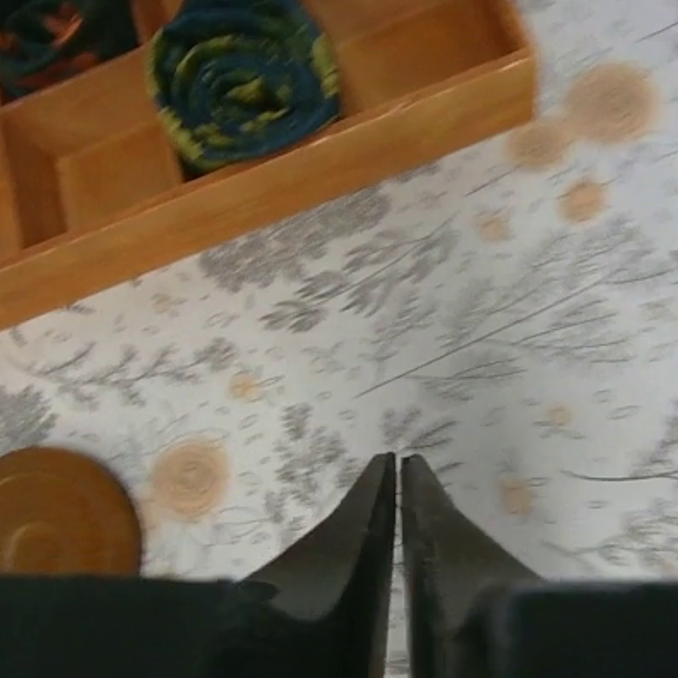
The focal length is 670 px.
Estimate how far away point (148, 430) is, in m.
0.34
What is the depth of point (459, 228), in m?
0.33
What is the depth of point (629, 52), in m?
0.34
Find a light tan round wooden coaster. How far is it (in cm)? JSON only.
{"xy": [43, 509], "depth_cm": 32.8}
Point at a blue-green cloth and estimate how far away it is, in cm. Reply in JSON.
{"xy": [242, 67], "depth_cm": 32.3}
